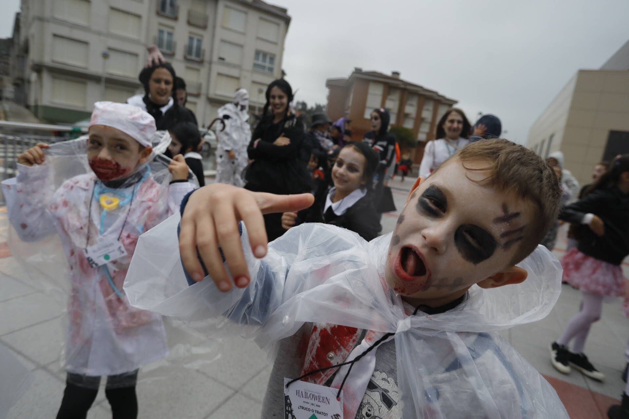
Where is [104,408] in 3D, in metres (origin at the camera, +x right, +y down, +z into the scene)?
(-1.16, 1.10, 1.96)

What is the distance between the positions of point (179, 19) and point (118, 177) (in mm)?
25484

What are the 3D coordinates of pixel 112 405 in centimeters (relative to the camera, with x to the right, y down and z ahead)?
(-92, 89, 161)

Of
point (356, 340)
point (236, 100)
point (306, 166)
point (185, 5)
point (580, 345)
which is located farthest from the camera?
point (185, 5)

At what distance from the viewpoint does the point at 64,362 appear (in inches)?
60.2

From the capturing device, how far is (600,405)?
2.52 m

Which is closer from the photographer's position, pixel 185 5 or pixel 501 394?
pixel 501 394

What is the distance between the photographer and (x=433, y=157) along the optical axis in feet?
12.8

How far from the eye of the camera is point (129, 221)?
158cm

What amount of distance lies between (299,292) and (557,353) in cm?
303

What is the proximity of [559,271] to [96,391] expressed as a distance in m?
1.83

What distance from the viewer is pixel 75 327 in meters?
1.53

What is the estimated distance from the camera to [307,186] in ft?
11.7

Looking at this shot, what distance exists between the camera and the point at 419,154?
4672 centimetres

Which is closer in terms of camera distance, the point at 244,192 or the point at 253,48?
the point at 244,192

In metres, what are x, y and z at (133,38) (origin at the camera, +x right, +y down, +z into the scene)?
(-9.85, -9.28, 19.23)

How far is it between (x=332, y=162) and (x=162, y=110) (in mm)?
1730

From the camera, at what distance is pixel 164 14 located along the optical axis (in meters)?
21.6

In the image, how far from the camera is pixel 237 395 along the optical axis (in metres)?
2.18

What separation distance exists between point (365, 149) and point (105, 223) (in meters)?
1.53

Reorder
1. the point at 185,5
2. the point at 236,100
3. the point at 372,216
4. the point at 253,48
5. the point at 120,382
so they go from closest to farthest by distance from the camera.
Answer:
the point at 120,382
the point at 372,216
the point at 236,100
the point at 185,5
the point at 253,48

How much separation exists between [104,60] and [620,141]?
82.6 ft

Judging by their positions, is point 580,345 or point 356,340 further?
point 580,345
